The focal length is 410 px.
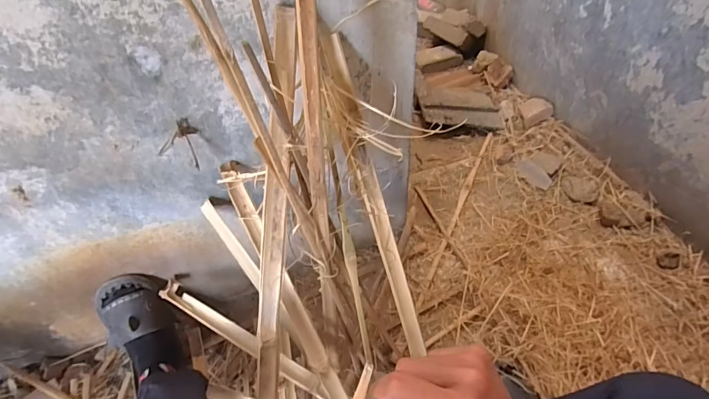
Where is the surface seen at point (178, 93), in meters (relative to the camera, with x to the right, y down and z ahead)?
(-0.278, -0.167, 0.648)

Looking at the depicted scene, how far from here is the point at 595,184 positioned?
122.4 centimetres

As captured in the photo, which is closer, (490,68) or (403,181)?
(403,181)

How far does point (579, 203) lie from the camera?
1.193 metres

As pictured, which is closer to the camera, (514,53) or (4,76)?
(4,76)

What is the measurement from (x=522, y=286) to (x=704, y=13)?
72.0 cm

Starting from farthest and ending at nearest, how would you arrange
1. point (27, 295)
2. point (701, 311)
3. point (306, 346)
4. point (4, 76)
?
point (701, 311) → point (27, 295) → point (306, 346) → point (4, 76)

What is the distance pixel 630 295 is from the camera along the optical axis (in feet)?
3.313

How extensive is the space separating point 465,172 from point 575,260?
408 millimetres

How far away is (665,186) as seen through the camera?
1093 millimetres

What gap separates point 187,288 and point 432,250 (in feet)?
2.073

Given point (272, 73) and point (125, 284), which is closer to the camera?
point (272, 73)

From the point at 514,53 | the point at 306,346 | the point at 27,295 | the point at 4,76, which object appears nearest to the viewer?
the point at 4,76

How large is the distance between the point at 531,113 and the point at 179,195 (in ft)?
3.889

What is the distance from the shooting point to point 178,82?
2.086 ft

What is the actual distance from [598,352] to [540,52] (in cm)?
98.5

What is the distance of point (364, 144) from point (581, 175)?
0.872 m

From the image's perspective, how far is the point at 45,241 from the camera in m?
0.762

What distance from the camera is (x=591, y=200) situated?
1.173 metres

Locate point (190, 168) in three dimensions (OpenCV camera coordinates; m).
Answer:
(-0.303, -0.056, 0.758)

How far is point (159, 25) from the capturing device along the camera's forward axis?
0.569 m

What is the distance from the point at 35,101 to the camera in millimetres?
584

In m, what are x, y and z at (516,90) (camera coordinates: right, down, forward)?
(0.605, -0.407, 1.529)
